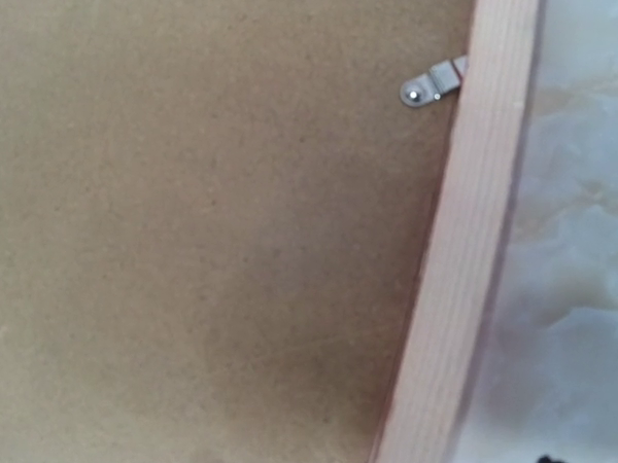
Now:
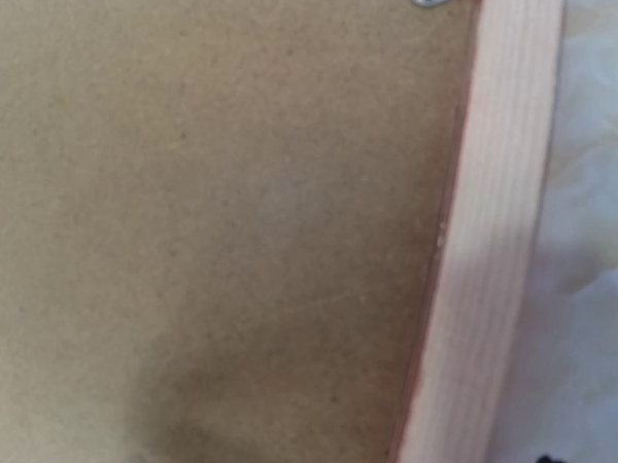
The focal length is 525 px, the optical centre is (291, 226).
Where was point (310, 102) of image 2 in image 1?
[317, 182]
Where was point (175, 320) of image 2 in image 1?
[202, 351]
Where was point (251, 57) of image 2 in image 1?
[271, 141]
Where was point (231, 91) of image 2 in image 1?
[253, 168]
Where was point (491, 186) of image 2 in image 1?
[454, 261]
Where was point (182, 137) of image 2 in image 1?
[213, 204]
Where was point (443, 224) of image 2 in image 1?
[417, 287]
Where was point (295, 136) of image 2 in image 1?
[303, 209]
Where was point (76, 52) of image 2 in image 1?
[124, 124]
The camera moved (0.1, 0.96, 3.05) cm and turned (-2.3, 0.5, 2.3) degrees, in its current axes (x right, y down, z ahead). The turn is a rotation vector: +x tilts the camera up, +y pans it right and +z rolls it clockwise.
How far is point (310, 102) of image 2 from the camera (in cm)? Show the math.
Match in image 1: (317, 182)
Lens distortion: small
With the camera's turn undone = (317, 182) rotated by (2.3, -0.5, -2.3) degrees = (310, 160)
Parallax in y = 160 - 102 = 58 px
Pixels from centre = 160 - 226 = -66 px
Depth = (focal length · move down - pixels from centre · move ahead) / parallax = (525 · 0.96 - (-66) · 3.05) / 58 = (504 - (-201.3)) / 58 = 705.3 / 58 = 12.2 cm
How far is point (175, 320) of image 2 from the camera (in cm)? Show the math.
Match in image 1: (202, 351)
Lens distortion: small
With the camera's turn undone = (202, 351) rotated by (2.3, -0.5, -2.3) degrees = (203, 333)
Parallax in x = 203 - 175 = 28 px
Pixels from centre = 203 - 291 = -88 px
Depth = (focal length · move right - pixels from centre · move ahead) / parallax = (525 · 0.1 - (-88) · 3.05) / 28 = (52.5 - (-268.4)) / 28 = 320.9 / 28 = 11.5 cm
